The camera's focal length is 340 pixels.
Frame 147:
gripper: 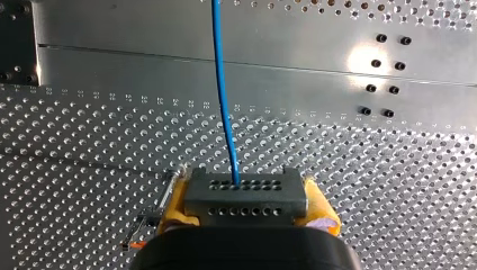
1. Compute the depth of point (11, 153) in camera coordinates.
46 cm
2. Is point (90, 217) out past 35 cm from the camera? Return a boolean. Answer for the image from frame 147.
true
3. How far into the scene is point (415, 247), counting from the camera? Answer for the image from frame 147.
51 cm
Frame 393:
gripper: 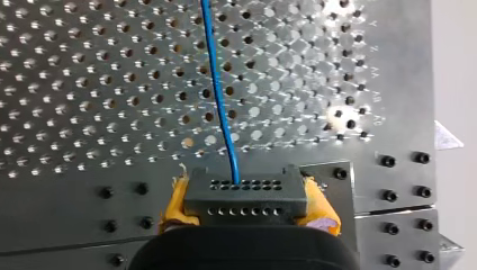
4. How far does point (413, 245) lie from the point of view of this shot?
30 cm
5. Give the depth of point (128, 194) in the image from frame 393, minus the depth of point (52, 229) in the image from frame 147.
-20 cm
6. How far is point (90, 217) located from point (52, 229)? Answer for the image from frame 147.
6 cm
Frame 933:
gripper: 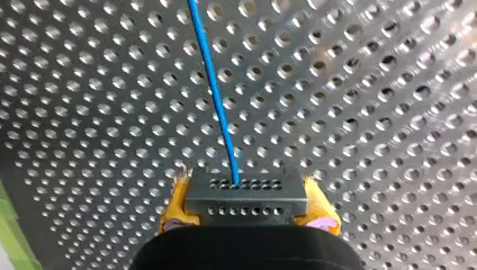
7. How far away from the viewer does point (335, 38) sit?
20 cm
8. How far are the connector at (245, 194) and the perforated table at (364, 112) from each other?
14 cm
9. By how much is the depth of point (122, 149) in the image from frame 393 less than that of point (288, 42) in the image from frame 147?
12 cm
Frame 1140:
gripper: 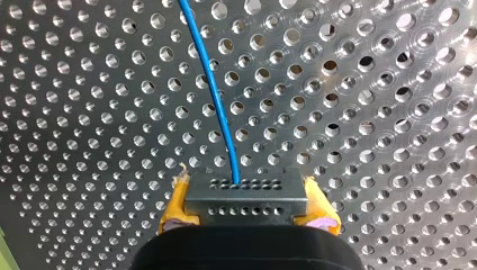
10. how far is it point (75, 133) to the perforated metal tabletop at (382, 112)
22 cm
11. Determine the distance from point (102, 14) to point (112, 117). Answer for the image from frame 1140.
7 cm
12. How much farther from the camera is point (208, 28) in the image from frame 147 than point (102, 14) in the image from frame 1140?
19 cm
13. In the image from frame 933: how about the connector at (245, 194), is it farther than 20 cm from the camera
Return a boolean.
false
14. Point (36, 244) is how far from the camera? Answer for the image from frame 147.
50 cm
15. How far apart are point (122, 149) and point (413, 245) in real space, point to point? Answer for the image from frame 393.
27 cm
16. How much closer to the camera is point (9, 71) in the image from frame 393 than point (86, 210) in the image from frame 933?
5 cm
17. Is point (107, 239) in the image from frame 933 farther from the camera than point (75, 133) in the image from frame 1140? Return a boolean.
true
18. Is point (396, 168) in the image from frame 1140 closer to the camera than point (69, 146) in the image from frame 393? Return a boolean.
true
